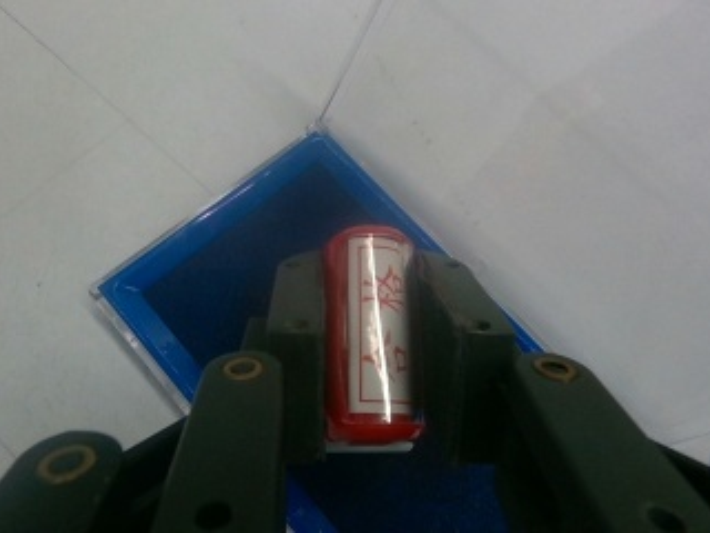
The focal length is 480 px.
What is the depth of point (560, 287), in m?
0.17
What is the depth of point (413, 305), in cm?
9.6
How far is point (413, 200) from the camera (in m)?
0.17
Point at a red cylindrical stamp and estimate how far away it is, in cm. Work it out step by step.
Position in the image: (367, 254)
Edge pixels: (364, 227), (375, 442)
Size in the image = sqrt((375 - 364)**2 + (442 - 227)**2) = 215 px
Actual size ~ 4.4 cm
Distance from the camera = focal length * actual size / size in the image = 480 * 4.4 / 215 = 9.8 cm
